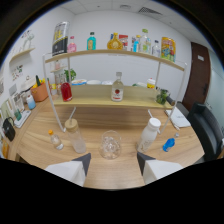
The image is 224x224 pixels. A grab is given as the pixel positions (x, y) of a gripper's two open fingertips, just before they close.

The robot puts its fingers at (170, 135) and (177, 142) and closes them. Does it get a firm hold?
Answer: Yes

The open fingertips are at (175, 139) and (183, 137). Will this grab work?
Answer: No

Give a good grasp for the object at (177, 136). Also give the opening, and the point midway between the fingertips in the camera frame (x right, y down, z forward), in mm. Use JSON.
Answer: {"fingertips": [[170, 136], [176, 142]], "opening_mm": 40, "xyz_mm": [249, 108, 275]}

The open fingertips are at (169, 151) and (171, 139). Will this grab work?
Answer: Yes

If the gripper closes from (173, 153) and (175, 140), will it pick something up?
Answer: No

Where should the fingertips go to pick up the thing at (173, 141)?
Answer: [[164, 141], [174, 146]]

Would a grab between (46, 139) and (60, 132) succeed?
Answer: Yes

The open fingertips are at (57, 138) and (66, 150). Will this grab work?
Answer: No

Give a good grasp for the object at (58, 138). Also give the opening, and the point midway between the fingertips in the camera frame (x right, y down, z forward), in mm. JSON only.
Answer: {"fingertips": [[48, 138], [58, 133]], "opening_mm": 47, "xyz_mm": [-222, 89, 267]}

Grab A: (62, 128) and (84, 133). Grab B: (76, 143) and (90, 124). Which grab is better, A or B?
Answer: A

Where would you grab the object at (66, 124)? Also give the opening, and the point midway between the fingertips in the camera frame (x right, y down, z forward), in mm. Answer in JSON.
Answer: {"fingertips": [[64, 134], [82, 127]], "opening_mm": 60, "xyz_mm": [-114, 54, 239]}

